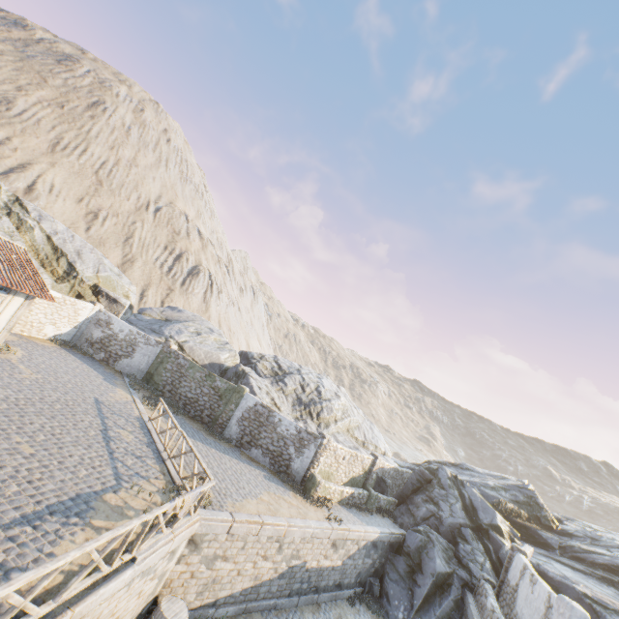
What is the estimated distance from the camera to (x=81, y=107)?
53.6 metres

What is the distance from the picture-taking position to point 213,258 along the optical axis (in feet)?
208

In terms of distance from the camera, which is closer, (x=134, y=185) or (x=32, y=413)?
(x=32, y=413)

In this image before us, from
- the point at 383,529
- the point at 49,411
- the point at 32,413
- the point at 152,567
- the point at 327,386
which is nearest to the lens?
the point at 152,567

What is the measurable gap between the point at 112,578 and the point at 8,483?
3.61 m

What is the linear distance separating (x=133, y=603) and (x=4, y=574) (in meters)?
4.07

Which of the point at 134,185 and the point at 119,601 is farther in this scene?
the point at 134,185

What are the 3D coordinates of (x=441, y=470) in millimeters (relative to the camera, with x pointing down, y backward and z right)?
(11853, -22781, 9718)

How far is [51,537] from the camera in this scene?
6.77 metres

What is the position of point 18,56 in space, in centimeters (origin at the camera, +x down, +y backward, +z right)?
(-4211, -5153, -4839)

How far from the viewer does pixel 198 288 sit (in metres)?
51.2

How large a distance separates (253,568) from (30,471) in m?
8.55

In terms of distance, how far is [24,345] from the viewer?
16.6 m

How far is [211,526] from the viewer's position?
33.8 ft

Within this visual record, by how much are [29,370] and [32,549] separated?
34.9ft

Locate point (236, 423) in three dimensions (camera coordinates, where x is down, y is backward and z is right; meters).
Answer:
(7.05, -19.19, -4.53)

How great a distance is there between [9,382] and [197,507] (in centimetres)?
913

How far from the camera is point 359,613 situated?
15.5 meters

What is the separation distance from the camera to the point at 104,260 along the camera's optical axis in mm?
25719

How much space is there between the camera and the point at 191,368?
20766 millimetres

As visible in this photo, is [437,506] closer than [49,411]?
No

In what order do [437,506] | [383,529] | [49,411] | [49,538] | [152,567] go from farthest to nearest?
[437,506]
[383,529]
[49,411]
[152,567]
[49,538]

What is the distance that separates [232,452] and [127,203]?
4965 cm
